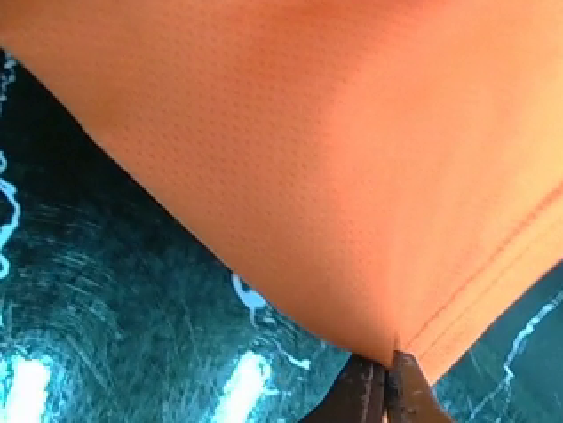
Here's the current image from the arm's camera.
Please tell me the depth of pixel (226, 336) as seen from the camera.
14.6 cm
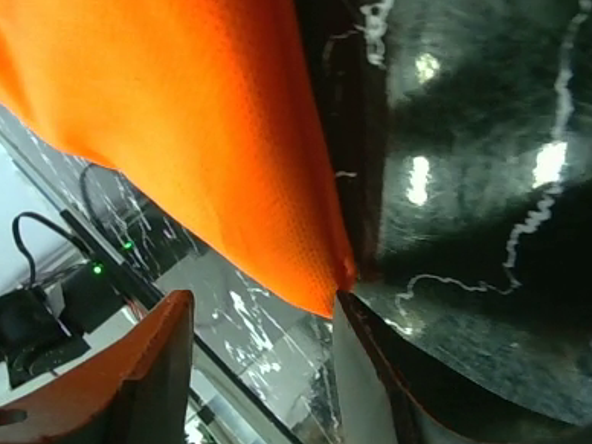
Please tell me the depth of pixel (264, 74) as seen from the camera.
9.5 cm
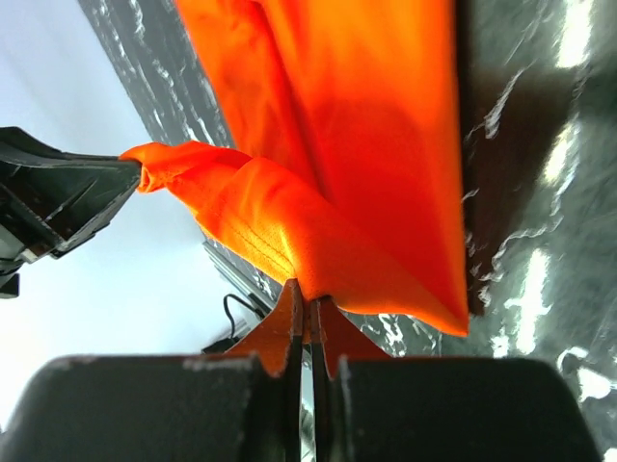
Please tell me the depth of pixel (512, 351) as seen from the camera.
21.7 cm
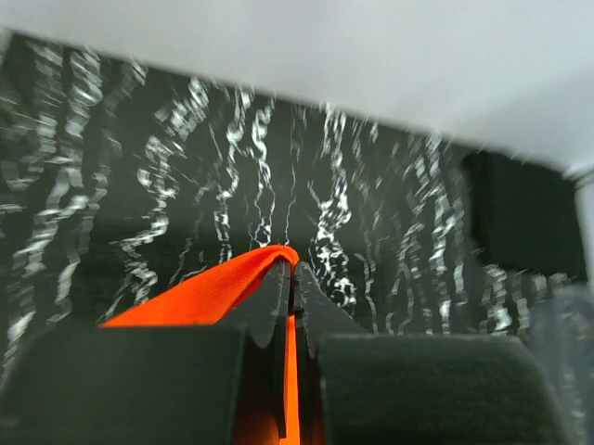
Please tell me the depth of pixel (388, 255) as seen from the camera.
60.1 cm
